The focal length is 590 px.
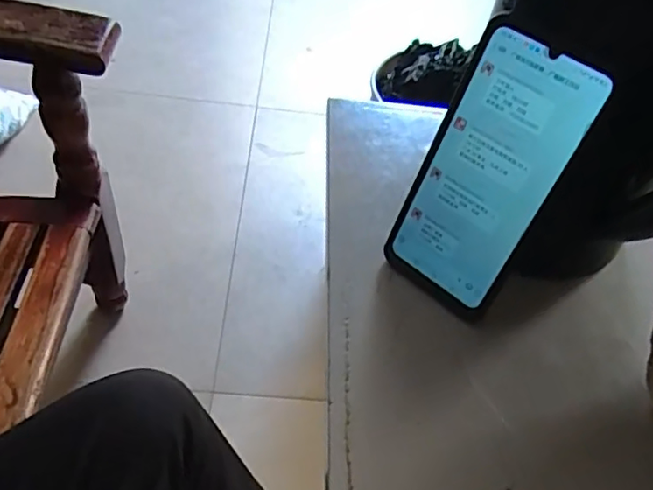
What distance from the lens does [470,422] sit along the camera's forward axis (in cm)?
33.3

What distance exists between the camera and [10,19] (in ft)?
2.058

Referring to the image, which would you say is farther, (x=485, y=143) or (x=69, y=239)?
(x=69, y=239)

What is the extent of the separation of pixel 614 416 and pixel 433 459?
120 mm

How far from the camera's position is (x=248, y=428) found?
908mm

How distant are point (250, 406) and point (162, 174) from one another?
60.4cm

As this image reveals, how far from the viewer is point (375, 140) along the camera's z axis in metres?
0.502

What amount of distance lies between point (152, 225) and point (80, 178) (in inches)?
15.83

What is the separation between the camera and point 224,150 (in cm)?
138.4

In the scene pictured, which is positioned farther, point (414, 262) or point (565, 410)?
point (414, 262)

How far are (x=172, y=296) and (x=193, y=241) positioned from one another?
127mm

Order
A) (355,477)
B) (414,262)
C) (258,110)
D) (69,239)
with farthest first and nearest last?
(258,110)
(69,239)
(414,262)
(355,477)

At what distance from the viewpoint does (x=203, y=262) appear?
3.721ft

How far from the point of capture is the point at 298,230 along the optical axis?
123.6 centimetres

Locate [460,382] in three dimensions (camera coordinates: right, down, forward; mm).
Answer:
(79, 81, 349)

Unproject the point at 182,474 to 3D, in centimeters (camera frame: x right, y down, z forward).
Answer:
(-11.4, 18.2, 46.5)

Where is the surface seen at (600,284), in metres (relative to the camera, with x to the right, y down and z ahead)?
(0.196, 0.028, 0.424)

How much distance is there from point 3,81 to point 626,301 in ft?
4.753

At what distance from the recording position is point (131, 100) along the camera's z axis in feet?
4.800

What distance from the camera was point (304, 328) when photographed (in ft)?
3.486

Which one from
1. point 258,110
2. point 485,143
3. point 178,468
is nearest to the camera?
point 485,143

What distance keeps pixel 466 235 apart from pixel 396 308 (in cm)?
6.5
